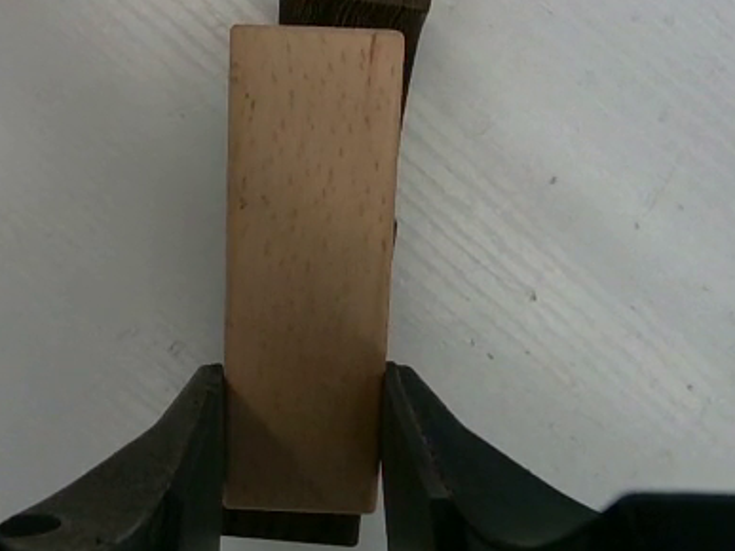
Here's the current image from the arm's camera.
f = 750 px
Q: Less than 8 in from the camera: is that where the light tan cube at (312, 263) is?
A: Yes
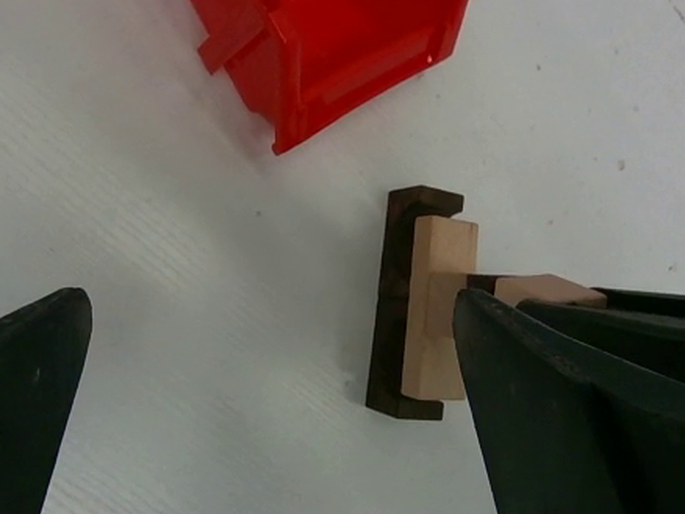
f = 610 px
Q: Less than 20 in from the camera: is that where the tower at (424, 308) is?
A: Yes
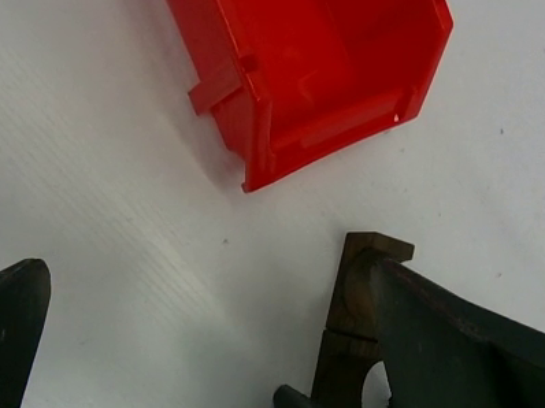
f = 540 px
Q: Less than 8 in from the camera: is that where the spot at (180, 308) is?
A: No
